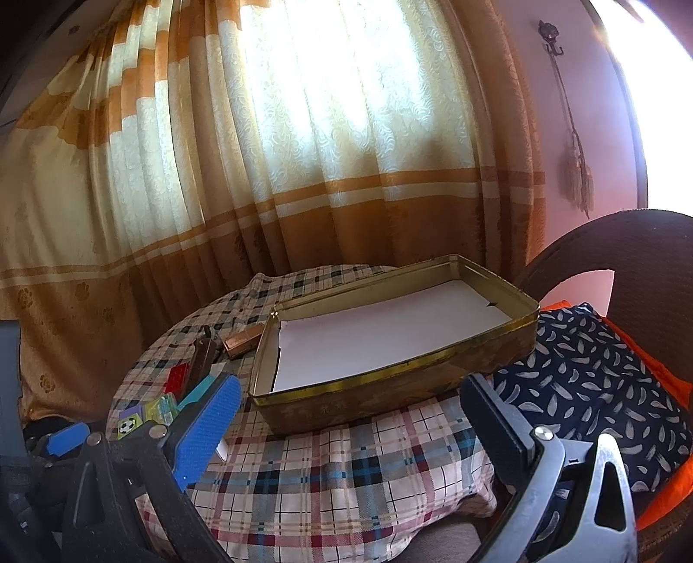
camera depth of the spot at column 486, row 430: 7.8 cm
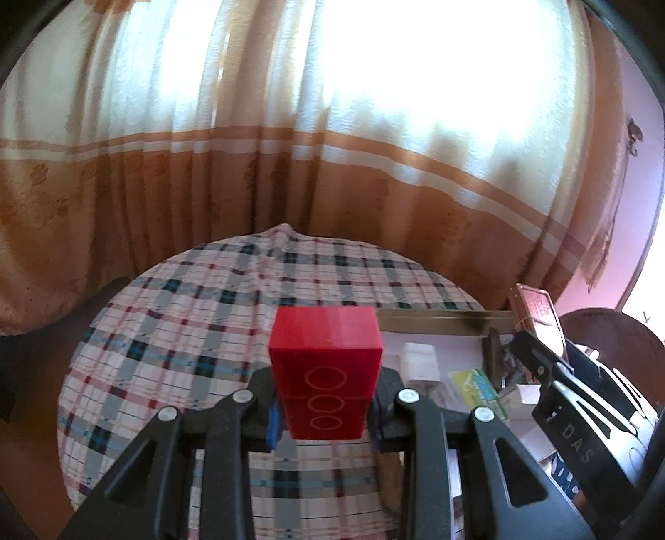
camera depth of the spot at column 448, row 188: 46.0 cm
